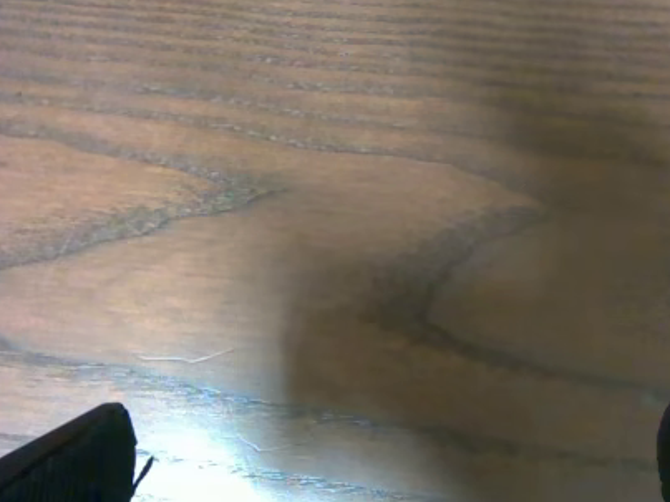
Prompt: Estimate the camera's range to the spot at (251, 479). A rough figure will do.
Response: 15 cm

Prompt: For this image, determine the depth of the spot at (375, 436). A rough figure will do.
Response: 15 cm

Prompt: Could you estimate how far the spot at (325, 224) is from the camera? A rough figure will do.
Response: 16 cm

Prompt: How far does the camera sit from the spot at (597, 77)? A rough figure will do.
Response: 17 cm

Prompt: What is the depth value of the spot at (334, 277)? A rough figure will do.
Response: 16 cm

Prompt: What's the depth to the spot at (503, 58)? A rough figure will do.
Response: 17 cm

